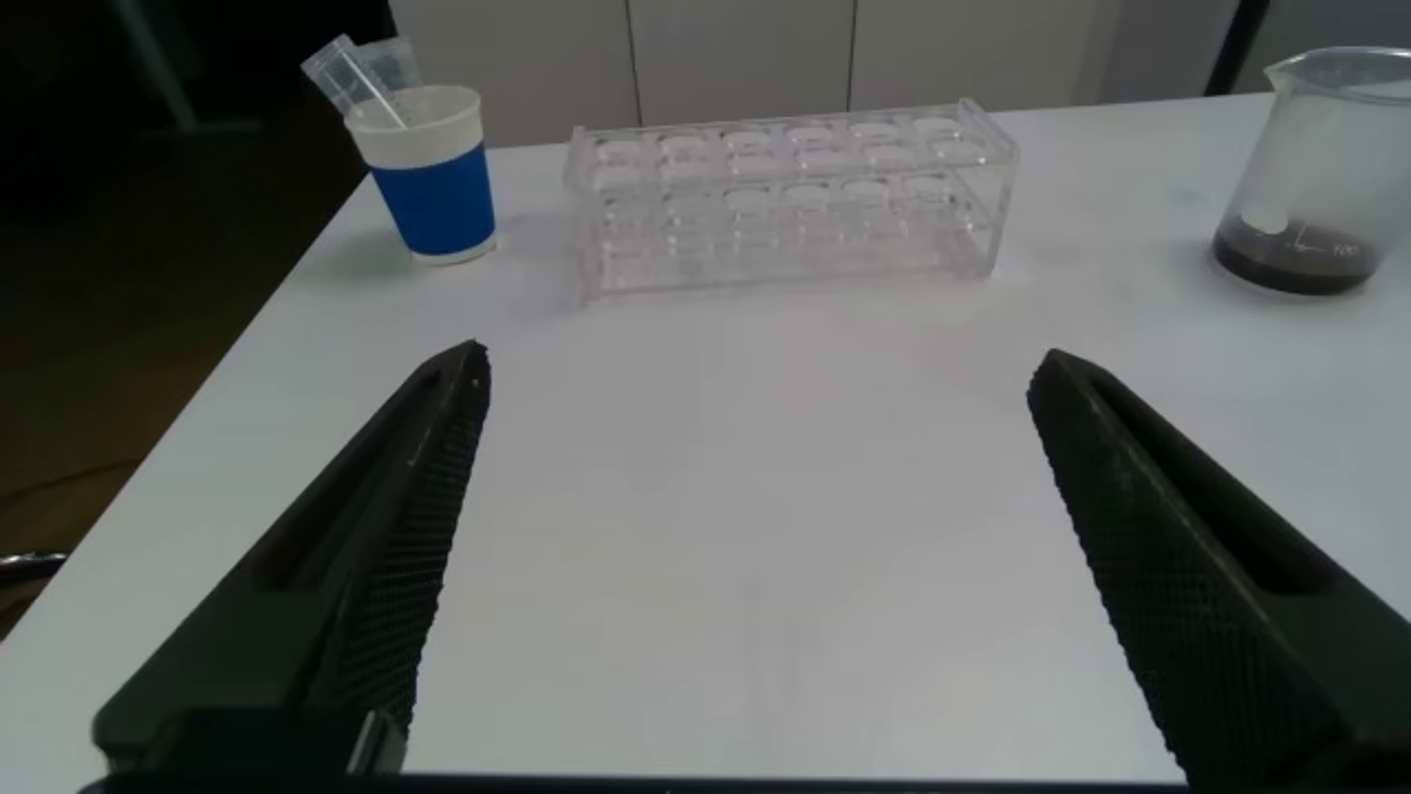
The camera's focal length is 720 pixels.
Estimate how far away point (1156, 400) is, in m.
0.324
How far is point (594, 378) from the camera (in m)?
0.362
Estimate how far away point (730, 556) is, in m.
0.273
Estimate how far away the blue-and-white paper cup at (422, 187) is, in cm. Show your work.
Actual size ≈ 10.6 cm
Edge pixels: (410, 88), (431, 261)
Apparent size = √((431 - 410)² + (261 - 88)²) = 174 px
Depth = focal length × actual size / apparent size = 720 × 10.6 / 174 = 43.9 cm
